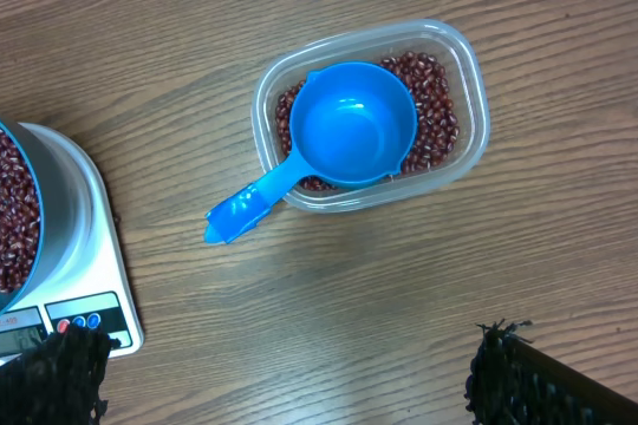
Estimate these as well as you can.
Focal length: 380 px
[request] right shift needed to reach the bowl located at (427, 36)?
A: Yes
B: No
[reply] A: Yes
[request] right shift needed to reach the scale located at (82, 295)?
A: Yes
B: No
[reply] B: No
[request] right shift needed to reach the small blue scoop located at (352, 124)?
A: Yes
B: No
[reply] A: Yes
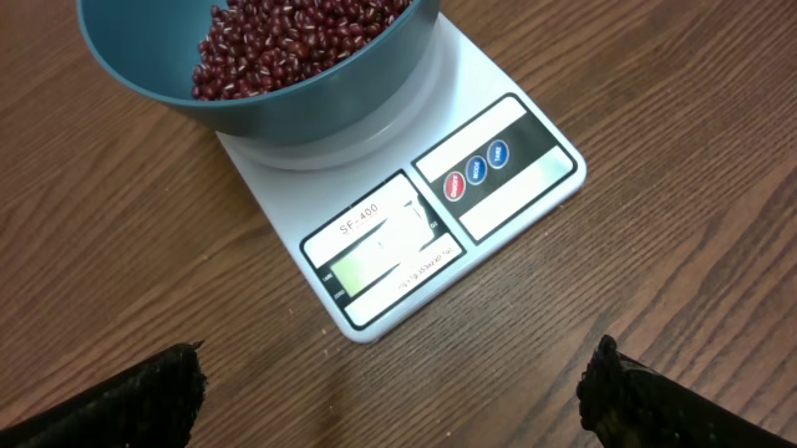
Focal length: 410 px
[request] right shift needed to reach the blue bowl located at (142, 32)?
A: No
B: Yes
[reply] A: No
